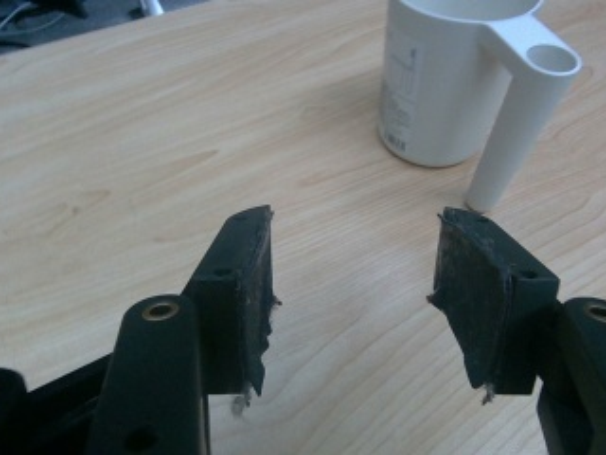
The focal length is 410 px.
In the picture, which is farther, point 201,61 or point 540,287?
point 201,61

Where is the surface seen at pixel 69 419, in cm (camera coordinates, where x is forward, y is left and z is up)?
(6.4, 3.6, -3.0)

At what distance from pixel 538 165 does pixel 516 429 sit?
0.538ft

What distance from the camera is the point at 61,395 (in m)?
0.07

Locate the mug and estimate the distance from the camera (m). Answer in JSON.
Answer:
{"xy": [445, 80], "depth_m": 0.203}

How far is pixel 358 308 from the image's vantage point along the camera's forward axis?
0.679 feet

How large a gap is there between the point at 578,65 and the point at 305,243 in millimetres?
149

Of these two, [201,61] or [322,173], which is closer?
[322,173]

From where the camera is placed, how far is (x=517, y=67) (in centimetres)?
16.5

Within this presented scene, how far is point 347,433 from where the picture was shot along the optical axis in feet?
0.57

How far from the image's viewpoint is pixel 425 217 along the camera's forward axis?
238 mm

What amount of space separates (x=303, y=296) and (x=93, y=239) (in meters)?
0.12

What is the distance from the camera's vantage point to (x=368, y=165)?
0.26m

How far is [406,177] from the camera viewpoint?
25.6 cm

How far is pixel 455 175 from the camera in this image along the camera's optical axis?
25.5cm

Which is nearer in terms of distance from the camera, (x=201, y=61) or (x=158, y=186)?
(x=158, y=186)

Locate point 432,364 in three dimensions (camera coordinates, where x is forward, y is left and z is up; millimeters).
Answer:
(189, -61, -64)

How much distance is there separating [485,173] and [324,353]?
12.4 centimetres
